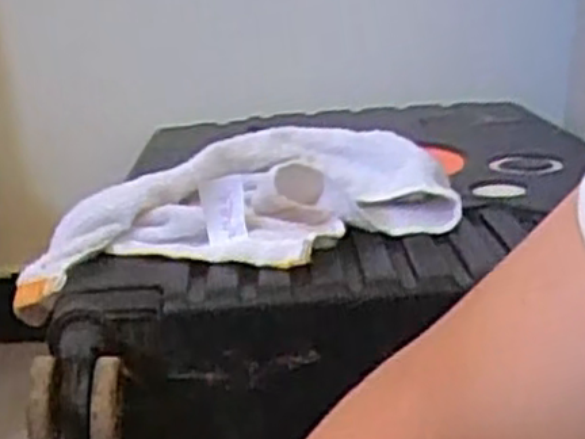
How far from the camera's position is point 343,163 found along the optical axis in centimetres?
67.5

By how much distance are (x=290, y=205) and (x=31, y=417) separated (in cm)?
22.2

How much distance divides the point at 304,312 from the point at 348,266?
0.045 m

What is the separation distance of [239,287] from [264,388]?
6.2cm

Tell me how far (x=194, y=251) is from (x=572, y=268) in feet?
1.220

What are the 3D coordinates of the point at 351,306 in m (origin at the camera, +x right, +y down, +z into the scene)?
(0.035, 0.053, 0.570)

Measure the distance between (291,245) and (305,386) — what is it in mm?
87

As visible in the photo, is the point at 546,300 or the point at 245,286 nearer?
the point at 546,300

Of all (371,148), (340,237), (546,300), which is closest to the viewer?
(546,300)

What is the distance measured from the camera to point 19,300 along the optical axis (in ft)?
1.989

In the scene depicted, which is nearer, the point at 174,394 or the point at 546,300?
the point at 546,300

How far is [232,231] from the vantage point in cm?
61.9

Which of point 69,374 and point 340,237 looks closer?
point 69,374

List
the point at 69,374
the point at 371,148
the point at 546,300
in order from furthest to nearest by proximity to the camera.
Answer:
the point at 371,148
the point at 69,374
the point at 546,300

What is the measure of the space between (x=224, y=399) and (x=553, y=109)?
487 millimetres

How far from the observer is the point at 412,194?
667 mm

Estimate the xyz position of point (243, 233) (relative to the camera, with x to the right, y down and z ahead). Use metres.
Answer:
(-0.032, 0.009, 0.615)

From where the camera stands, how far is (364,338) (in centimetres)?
57.2

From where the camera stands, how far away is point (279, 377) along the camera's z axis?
1.858ft

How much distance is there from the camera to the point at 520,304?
30.1 cm

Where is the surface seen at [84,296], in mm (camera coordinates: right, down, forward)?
(-128, 47, 575)

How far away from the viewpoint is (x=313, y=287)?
0.572 m

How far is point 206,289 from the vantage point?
57.5 centimetres
